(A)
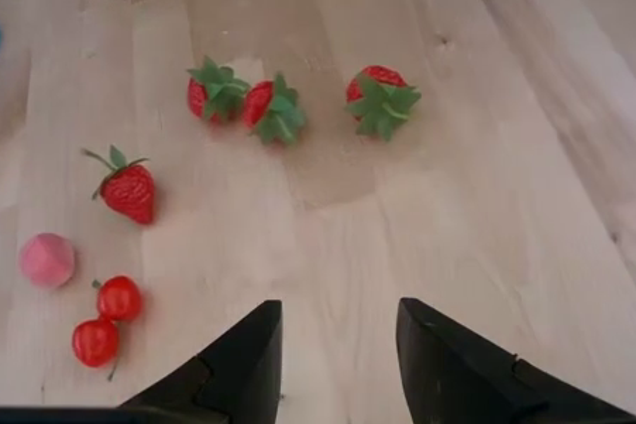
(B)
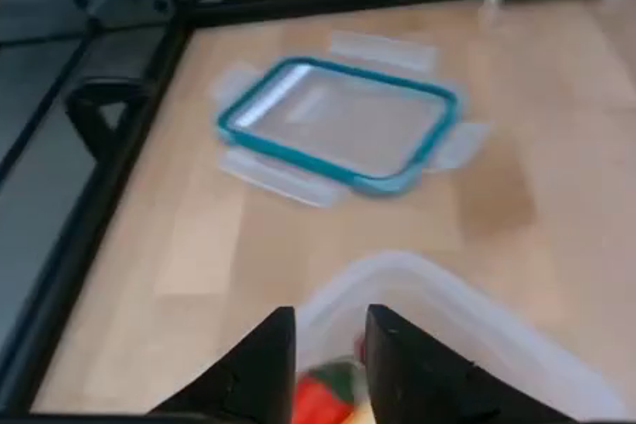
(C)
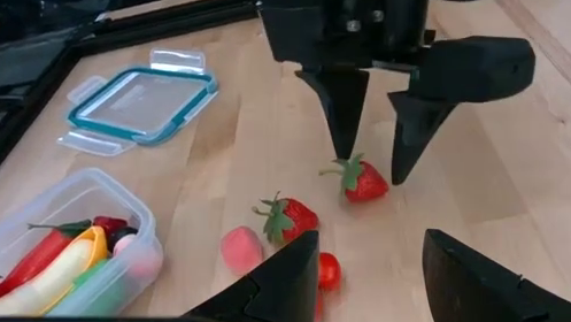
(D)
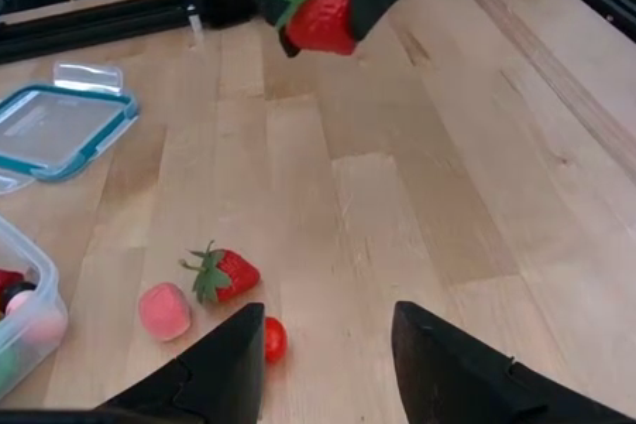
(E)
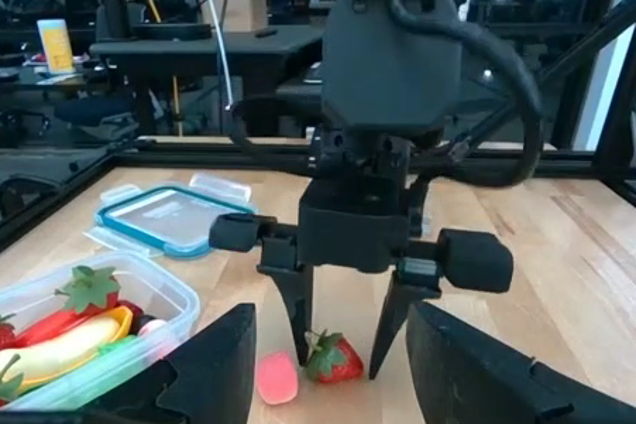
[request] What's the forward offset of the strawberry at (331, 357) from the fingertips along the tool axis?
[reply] 15.8 cm.
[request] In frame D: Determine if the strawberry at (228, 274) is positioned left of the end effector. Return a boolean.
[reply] True
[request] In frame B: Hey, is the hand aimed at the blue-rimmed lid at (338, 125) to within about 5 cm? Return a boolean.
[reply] True
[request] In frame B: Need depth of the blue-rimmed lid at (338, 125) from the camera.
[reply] 34.9 cm.
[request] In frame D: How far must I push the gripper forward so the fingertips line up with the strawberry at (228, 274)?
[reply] 14.8 cm.
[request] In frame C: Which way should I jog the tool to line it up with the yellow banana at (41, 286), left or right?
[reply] Left.
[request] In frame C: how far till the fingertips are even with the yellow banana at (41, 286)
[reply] 12.0 cm.
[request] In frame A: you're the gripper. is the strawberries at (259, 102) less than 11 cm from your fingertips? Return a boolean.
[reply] False
